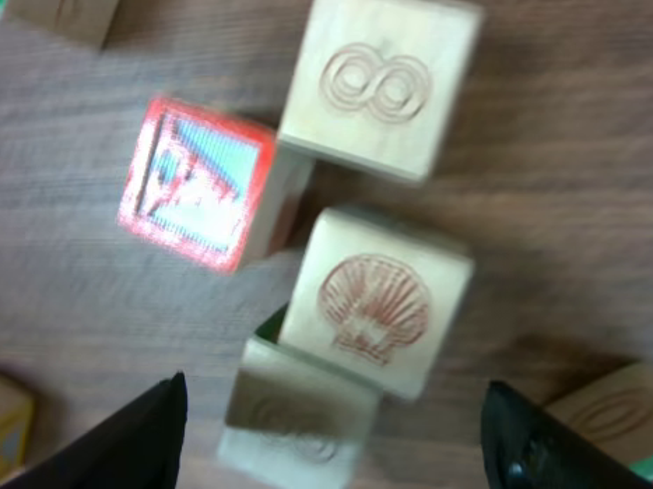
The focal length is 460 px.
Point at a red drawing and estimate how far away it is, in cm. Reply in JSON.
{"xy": [374, 292], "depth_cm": 8.8}
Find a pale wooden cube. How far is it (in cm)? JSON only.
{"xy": [392, 35], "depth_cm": 8.1}
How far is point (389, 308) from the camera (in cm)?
8.7
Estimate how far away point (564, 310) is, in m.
0.109
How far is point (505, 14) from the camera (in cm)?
10.5
